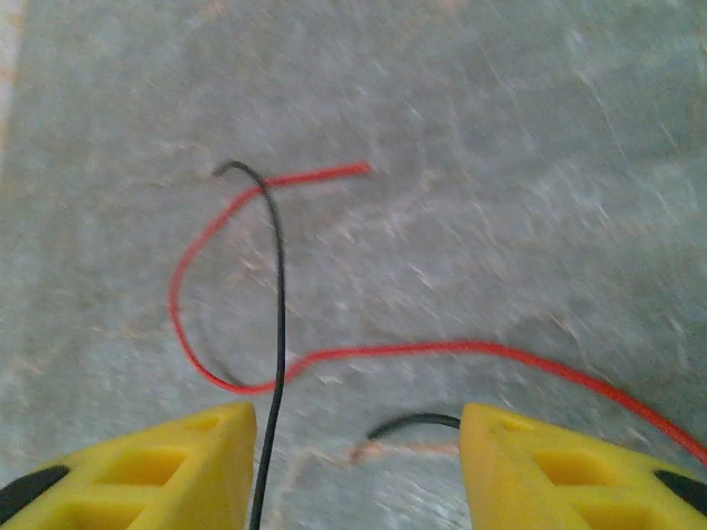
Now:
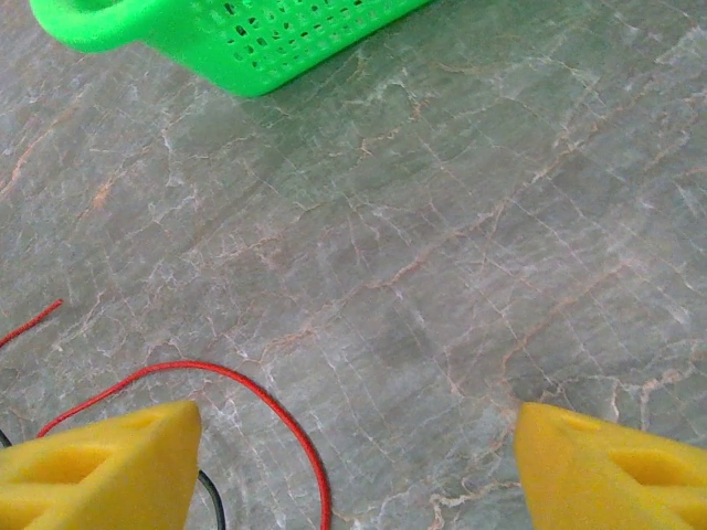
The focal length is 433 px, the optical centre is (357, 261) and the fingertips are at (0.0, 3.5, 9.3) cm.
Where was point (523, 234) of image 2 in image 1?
out of view
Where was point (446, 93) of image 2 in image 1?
out of view
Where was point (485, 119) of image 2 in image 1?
out of view
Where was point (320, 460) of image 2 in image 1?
out of view
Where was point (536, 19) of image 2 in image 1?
out of view
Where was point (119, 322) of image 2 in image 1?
[461, 242]
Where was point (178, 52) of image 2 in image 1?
out of view
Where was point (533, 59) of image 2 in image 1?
out of view
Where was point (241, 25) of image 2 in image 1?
out of view
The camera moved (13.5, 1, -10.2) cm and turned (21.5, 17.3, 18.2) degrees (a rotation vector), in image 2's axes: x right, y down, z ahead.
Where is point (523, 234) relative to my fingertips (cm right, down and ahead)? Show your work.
Same point in image 1: out of view, so can't triangulate
Depth ~ 17.5 cm
Right of the camera = (x - centre x) * depth / focal length = (523 - 357) * 17.5 / 433 = 6.7 cm
Down from the camera = (y - centre y) * depth / focal length = (234 - 261) * 17.5 / 433 = -1.1 cm
From the fingertips = (right, down, depth) - fingertips = (6.7, -1.1, 17.5) - (0.0, 3.5, 9.3) = (6.7, -4.6, 8.2) cm
Is that point where the fingertips would close? no
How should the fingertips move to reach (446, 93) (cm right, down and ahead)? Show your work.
Same point in image 1: out of view, so can't triangulate
Depth ~ 20.7 cm
Right of the camera = (x - centre x) * depth / focal length = (446 - 357) * 20.7 / 433 = 4.3 cm
Down from the camera = (y - centre y) * depth / focal length = (93 - 261) * 20.7 / 433 = -8.0 cm
From the fingertips = (right, down, depth) - fingertips = (4.3, -8.0, 20.7) - (0.0, 3.5, 9.3) = (4.3, -11.5, 11.4) cm
Is that point where the fingertips would close? no
